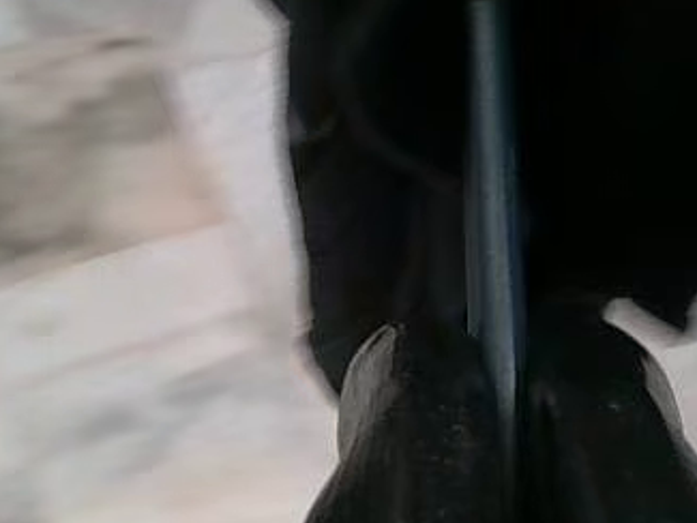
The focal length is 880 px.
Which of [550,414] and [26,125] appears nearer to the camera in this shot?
[550,414]

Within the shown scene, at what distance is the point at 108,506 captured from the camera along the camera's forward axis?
2.693ft

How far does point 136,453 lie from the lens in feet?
2.739

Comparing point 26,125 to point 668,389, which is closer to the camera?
point 668,389

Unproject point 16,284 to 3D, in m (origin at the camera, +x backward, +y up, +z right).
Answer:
(-0.925, -0.025, -0.339)

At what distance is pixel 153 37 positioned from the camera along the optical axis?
1033 millimetres

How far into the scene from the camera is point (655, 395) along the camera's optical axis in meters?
0.068

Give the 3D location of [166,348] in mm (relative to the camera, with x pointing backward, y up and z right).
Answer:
(-870, -87, -177)

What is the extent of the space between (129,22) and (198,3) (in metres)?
0.083

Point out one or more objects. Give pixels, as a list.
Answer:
- thin dark hanger (487, 110)

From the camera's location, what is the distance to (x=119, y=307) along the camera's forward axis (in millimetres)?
894

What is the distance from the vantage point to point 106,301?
899 mm

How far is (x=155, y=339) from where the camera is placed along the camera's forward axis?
34.42 inches

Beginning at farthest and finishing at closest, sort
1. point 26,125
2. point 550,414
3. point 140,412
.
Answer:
point 26,125
point 140,412
point 550,414

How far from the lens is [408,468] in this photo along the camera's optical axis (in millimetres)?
62

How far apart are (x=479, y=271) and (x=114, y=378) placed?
824 mm

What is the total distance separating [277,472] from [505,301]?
75.7cm

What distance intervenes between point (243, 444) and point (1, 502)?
23.6cm
